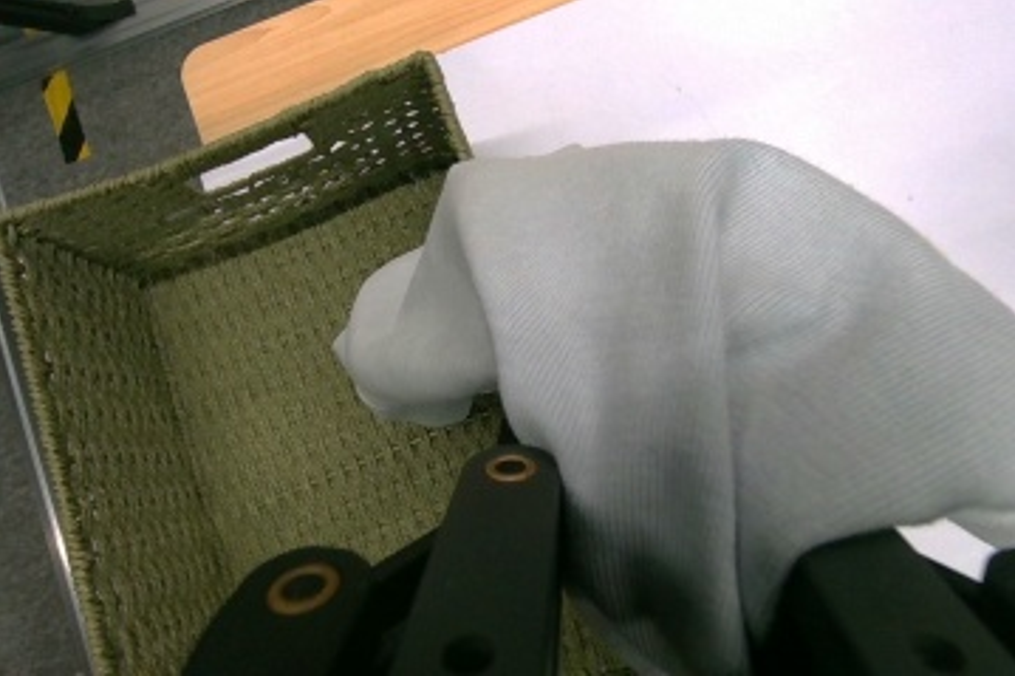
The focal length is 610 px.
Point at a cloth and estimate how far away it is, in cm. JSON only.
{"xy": [781, 391], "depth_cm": 7.4}
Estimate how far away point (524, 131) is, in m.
0.445
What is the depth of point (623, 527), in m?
0.077
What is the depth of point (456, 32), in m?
0.462
